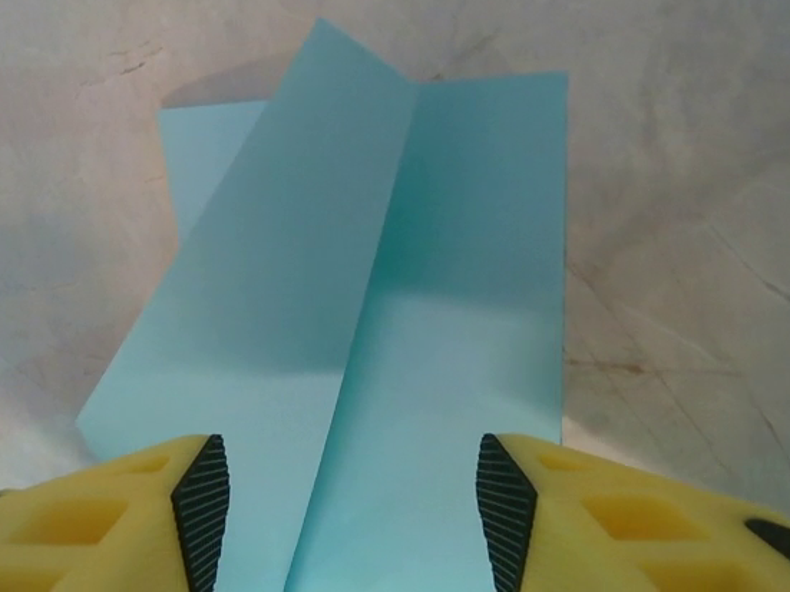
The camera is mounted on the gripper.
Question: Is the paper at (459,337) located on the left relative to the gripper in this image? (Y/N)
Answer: N.

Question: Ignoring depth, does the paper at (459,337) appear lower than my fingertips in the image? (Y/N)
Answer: N.

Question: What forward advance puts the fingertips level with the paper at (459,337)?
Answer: 2.2 cm.

